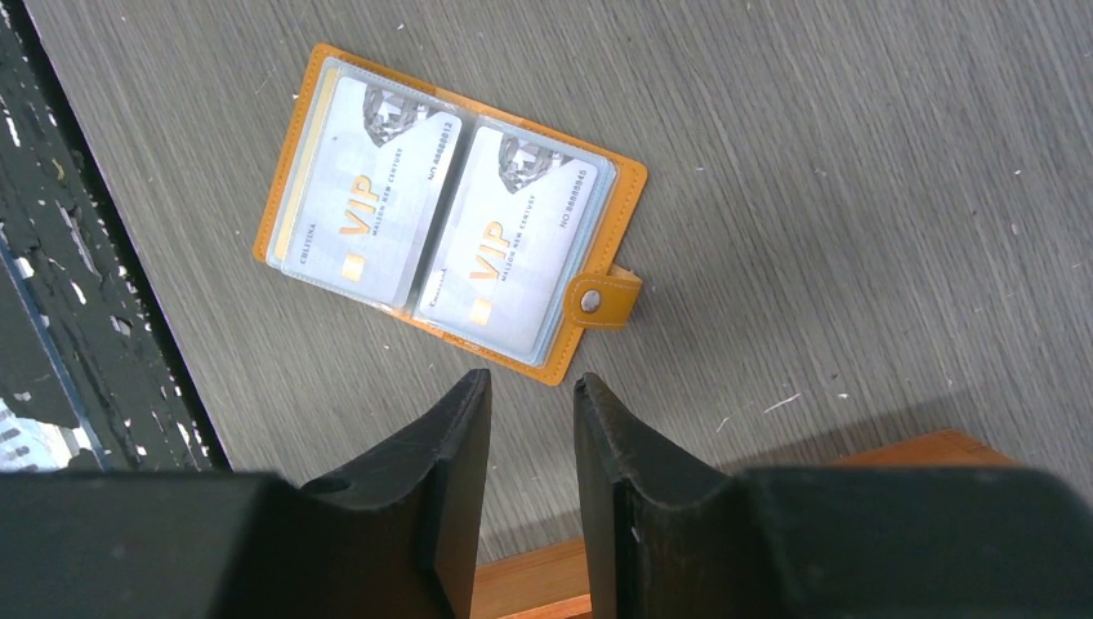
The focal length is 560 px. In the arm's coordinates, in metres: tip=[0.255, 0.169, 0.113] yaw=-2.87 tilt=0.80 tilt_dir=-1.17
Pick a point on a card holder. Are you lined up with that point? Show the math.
Card holder: pixel (449, 212)
Where the gripper would land, going straight down: (560, 340)
Error right in the picture: about -0.047 m
Error up in the picture: about 0.056 m
Picture right, in the arm's axes = (cos(yaw), sin(yaw)) = (cos(-2.87), sin(-2.87)) = (-0.963, -0.268)
Picture up, in the arm's axes = (-sin(yaw), cos(yaw)) = (0.268, -0.963)
Move = error right * picture right + error up * picture up = -0.047 * (-0.963, -0.268) + 0.056 * (0.268, -0.963) = (0.060, -0.041) m
New position = tip + move = (0.255, 0.169) + (0.060, -0.041) = (0.315, 0.128) m
Length of the move = sqrt(0.060^2 + (-0.041)^2) = 0.073 m
Lined up (within 0.02 m)? 0.073 >= 0.02, so no
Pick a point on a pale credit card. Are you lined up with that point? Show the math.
Pale credit card: pixel (525, 183)
Where the gripper would land, going straight down: (560, 340)
Error right in the picture: about -0.014 m
Error up in the picture: about 0.066 m
Picture right, in the arm's axes = (cos(yaw), sin(yaw)) = (cos(-2.87), sin(-2.87)) = (-0.963, -0.268)
Picture up, in the arm's axes = (-sin(yaw), cos(yaw)) = (0.268, -0.963)
Move = error right * picture right + error up * picture up = -0.014 * (-0.963, -0.268) + 0.066 * (0.268, -0.963) = (0.031, -0.060) m
New position = tip + move = (0.255, 0.169) + (0.031, -0.060) = (0.286, 0.109) m
Length of the move = sqrt(0.031^2 + (-0.060)^2) = 0.068 m
Lined up (within 0.02 m)? 0.068 >= 0.02, so no
